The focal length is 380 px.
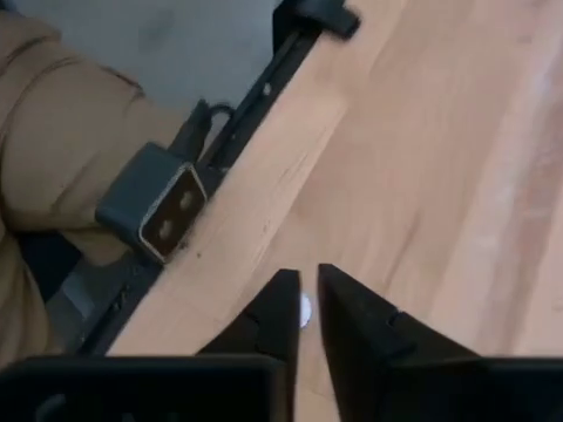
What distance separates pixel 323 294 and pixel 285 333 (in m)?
0.032

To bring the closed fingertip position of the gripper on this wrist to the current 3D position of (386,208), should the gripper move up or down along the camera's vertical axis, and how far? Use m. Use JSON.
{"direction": "up", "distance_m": 0.021}

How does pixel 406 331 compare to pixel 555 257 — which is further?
pixel 555 257

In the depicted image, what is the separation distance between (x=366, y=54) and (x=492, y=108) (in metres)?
0.093

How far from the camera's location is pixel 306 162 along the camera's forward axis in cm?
23.9

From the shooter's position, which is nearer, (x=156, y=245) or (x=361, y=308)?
(x=361, y=308)

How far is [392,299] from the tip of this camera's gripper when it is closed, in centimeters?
11.5

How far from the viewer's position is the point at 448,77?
268 millimetres

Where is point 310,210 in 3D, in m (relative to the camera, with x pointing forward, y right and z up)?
(0.226, 0.017, 0.000)

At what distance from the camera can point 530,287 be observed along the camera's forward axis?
0.694 feet

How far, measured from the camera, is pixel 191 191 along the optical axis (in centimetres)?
19.4

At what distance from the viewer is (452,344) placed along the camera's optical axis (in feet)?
0.211

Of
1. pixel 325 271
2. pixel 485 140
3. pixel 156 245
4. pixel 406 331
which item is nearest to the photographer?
pixel 406 331

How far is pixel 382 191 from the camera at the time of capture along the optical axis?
0.762 ft

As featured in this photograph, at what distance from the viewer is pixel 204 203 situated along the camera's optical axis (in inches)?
8.31

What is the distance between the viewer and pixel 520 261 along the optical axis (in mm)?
217

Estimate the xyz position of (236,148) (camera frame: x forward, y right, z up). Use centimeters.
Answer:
(24.2, -2.9, 4.0)

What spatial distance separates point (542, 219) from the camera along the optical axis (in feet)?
0.748

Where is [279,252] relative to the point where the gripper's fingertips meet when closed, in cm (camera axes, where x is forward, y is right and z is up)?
(10.6, -0.9, -0.4)

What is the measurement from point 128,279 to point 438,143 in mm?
205

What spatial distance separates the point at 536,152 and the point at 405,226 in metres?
0.104

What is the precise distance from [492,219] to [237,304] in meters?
0.156

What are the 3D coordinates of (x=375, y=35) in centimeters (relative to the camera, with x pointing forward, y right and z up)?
(28.2, 6.9, 12.9)

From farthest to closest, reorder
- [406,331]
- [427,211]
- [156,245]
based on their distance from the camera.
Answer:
1. [427,211]
2. [156,245]
3. [406,331]

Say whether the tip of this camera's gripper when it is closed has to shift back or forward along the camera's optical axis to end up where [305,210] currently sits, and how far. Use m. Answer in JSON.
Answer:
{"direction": "forward", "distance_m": 0.117}

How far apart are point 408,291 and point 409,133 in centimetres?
10.4
